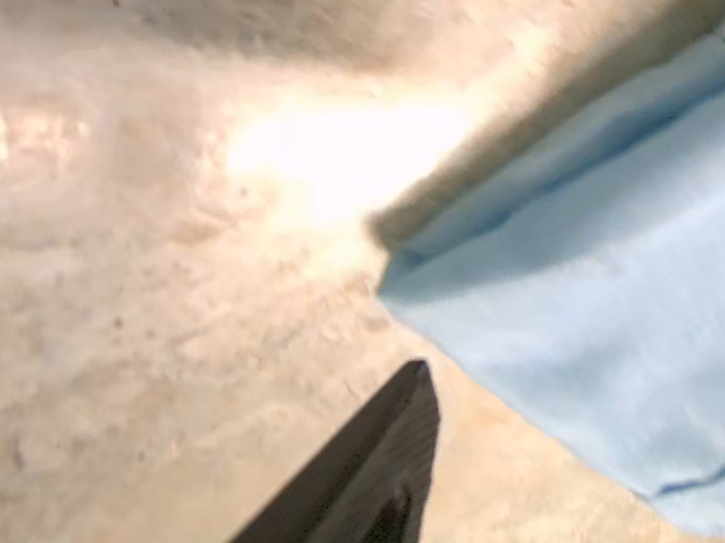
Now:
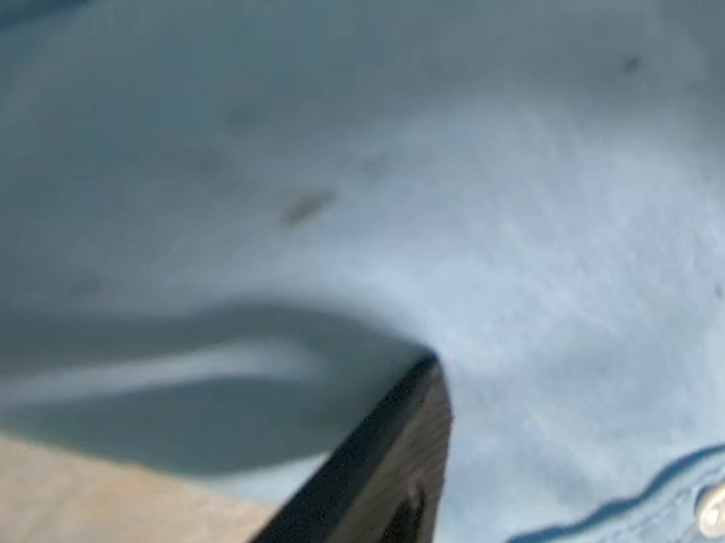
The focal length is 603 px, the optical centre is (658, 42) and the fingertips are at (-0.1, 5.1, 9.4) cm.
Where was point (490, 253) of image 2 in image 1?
[670, 311]
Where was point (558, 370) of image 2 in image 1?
[700, 380]
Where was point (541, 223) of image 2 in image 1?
[698, 294]
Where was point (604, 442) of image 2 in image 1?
out of view
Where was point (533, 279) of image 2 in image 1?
[692, 325]
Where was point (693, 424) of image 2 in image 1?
out of view
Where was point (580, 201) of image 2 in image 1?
[718, 282]
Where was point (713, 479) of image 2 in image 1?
out of view
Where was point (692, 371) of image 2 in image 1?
out of view
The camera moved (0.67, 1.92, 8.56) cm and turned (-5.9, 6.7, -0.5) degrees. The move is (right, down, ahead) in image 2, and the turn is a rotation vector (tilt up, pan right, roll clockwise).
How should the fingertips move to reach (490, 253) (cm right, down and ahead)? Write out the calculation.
Match in image 1: (670, 311)
Lens distortion: small
Without the rotation = (670, 311) rotated by (5.9, -6.7, 0.5) degrees = (598, 240)
Parallax in x = 598 - 490 = 108 px
Pixels from centre = 598 - 658 = -60 px
Depth = (focal length · move right - pixels from centre · move ahead) / parallax = (603 · 0.67 - (-60) · 8.56) / 108 = (404.01 - (-513.6)) / 108 = 917.61 / 108 = 8.5 cm
Right of the camera ≈ -2.4 cm
Down from the camera ≈ 2.8 cm
Offset = (right, down, depth) - fingertips = (-2.4, 2.8, 8.5) - (-0.1, 5.1, 9.4) = (-2.3, -2.3, -0.9) cm
Is that point where the fingertips would close? no
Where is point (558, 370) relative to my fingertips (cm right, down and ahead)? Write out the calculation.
Match in image 1: (700, 380)
Lens distortion: small, but non-square pixels can throw off triangulation
Depth ≈ 10.8 cm
Right of the camera ≈ -1.8 cm
Down from the camera ≈ 5.5 cm
Offset = (right, down, depth) - fingertips = (-1.8, 5.5, 10.8) - (-0.1, 5.1, 9.4) = (-1.7, 0.4, 1.4) cm
Is that point where the fingertips would close? maybe
